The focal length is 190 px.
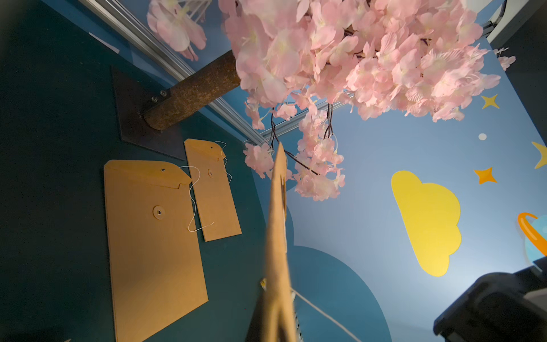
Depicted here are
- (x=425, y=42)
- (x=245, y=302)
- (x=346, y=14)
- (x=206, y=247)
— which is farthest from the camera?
(x=245, y=302)

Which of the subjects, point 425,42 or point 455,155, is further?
point 455,155

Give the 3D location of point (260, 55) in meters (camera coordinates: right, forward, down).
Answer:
(-0.007, 0.149, -0.095)

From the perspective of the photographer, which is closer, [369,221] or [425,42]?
[425,42]

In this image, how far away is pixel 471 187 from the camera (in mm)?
630

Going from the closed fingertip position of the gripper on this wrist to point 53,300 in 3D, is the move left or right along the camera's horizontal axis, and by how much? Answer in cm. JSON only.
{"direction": "left", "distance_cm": 21.9}

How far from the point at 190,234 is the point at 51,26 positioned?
354 millimetres

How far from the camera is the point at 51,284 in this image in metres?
0.195

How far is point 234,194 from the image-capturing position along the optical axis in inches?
23.93

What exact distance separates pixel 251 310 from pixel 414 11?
620 mm

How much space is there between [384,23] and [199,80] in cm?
27.9

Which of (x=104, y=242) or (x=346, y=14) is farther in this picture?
(x=104, y=242)

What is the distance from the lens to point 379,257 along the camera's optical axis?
2.314 ft

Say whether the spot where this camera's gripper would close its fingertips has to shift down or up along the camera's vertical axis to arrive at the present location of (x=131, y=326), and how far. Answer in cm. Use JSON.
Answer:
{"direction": "down", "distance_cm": 11.9}

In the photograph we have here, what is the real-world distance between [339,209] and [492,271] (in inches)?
18.93

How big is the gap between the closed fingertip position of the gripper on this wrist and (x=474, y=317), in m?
0.178

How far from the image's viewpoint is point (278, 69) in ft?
0.526

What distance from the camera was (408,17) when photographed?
25.2 cm

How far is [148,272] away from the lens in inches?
11.31

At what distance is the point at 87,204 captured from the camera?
0.798ft

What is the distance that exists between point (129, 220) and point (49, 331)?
0.427 ft

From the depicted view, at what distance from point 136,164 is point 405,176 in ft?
2.643

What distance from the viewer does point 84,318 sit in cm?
20.9

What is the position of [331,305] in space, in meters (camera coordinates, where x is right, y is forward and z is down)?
(0.243, 0.752, 0.439)

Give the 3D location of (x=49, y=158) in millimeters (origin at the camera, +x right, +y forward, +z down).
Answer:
(-257, 223, -31)

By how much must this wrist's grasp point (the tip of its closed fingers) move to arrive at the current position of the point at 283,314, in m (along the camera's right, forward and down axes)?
(0.005, -0.020, -0.003)

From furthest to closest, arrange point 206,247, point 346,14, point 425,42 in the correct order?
1. point 206,247
2. point 425,42
3. point 346,14
